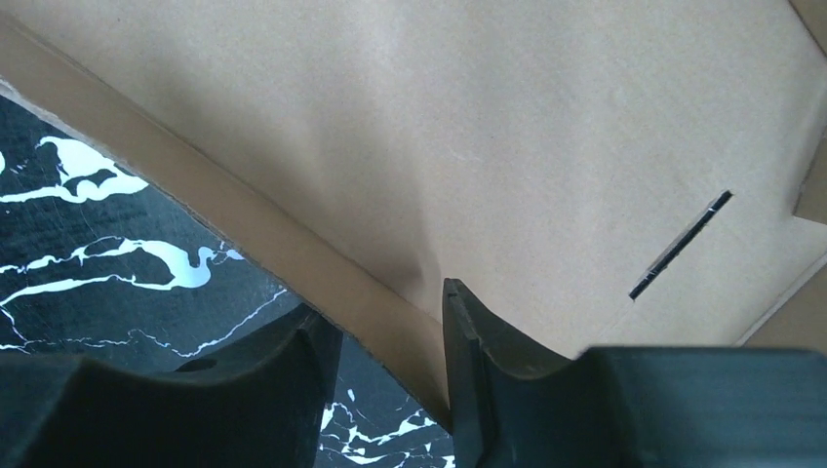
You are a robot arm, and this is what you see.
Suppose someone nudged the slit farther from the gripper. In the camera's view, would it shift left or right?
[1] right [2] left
[1] right
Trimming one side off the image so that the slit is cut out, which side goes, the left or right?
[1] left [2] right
[2] right
